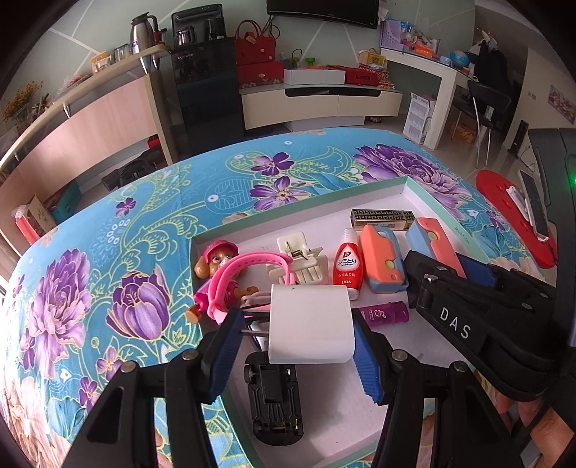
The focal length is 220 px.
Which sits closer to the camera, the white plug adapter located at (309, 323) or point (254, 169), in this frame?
The white plug adapter located at (309, 323) is nearer.
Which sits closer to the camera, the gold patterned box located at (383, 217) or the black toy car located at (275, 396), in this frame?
The black toy car is nearer.
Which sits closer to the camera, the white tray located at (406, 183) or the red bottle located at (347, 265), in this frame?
The red bottle is nearer.
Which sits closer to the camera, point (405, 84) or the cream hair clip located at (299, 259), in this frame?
The cream hair clip located at (299, 259) is nearer.
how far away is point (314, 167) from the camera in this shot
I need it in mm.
About 322 mm.
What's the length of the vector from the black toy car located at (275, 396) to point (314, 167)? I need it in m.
They're about 0.306 m apart.
